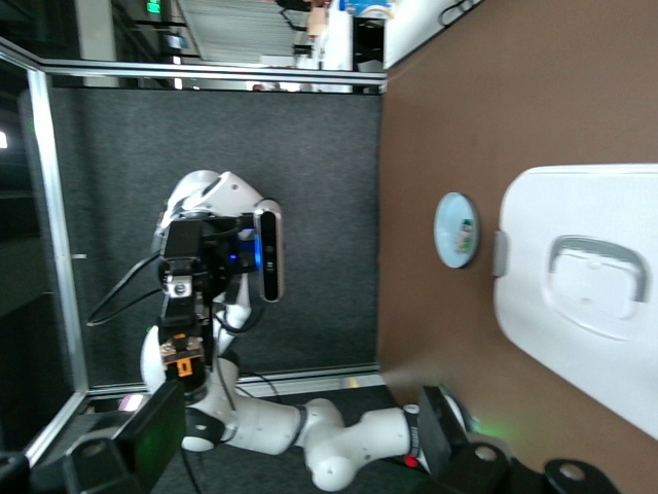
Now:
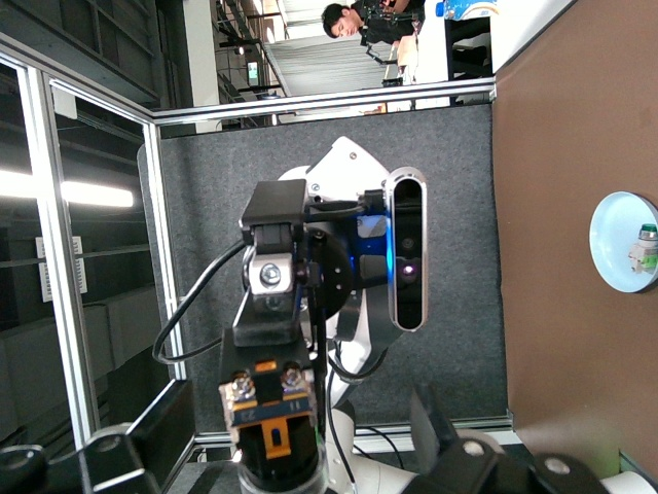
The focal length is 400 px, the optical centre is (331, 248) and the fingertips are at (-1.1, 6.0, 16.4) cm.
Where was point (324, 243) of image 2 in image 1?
[213, 252]
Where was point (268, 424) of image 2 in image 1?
[180, 361]
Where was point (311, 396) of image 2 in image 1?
[201, 348]
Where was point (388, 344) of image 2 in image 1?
[262, 307]
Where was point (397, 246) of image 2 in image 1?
[263, 249]
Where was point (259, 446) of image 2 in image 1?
[176, 371]
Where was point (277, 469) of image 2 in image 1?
[184, 381]
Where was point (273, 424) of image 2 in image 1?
[183, 361]
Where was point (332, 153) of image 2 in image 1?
[221, 185]
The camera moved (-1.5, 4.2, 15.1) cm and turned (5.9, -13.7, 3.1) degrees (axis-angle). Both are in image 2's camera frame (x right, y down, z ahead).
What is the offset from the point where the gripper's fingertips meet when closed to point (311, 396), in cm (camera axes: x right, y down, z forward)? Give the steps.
In image 1: (201, 348)
Lens distortion: small
With the camera's turn undone = (201, 348) rotated by (-5.9, 13.7, -3.1) degrees = (305, 392)
Parallax in x = 305 - 311 = -6 px, too small to triangulate
Depth by eye ≈ 15.3 cm
Right of the camera = (x - centre x) * depth / focal length = (311 - 331) * 15.3 / 400 = -0.8 cm
Down from the camera = (y - centre y) * depth / focal length = (396 - 248) * 15.3 / 400 = 5.7 cm
From the fingertips = (right, down, depth) - fingertips = (-0.8, 5.7, 15.3) - (-1.1, 6.0, 16.4) = (0.3, -0.3, -1.1) cm
Would closing now pinch that exact spot? yes
